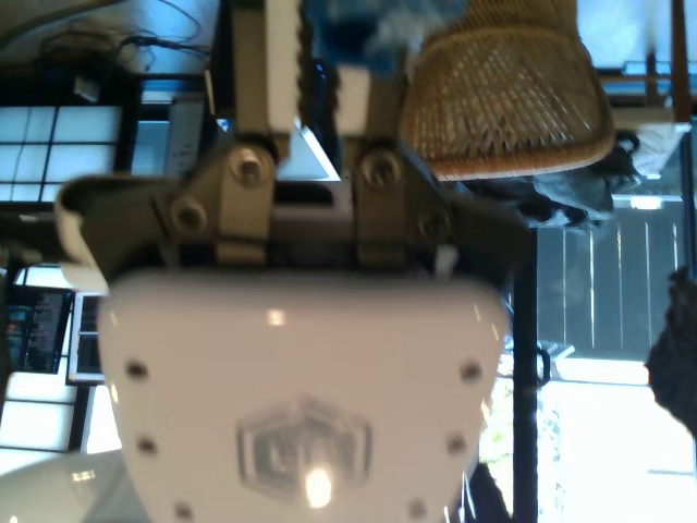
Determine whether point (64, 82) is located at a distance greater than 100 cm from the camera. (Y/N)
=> Y.
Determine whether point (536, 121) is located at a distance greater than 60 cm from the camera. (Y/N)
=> Y.
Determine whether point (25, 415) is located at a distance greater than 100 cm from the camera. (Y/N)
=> Y.
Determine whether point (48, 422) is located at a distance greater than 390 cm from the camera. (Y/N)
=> N.
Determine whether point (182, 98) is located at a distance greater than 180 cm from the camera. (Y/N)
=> Y.
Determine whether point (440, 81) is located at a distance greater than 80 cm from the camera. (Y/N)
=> Y.
